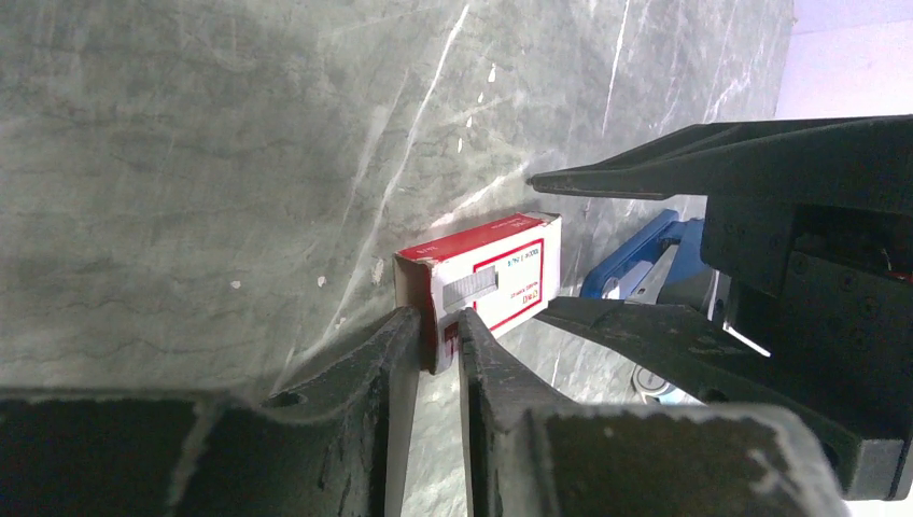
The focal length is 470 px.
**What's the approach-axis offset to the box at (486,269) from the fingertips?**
The approach depth from the fingertips to the box is about 1.6 centimeters.

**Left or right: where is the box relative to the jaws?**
To center on the box, the arm must translate right.

